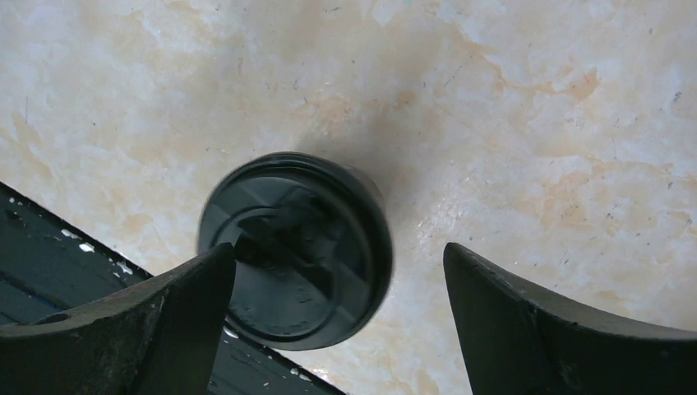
camera depth of the lid at (296, 214) ... 146mm
L/R offset to the lid at (296, 214) ... left 18mm
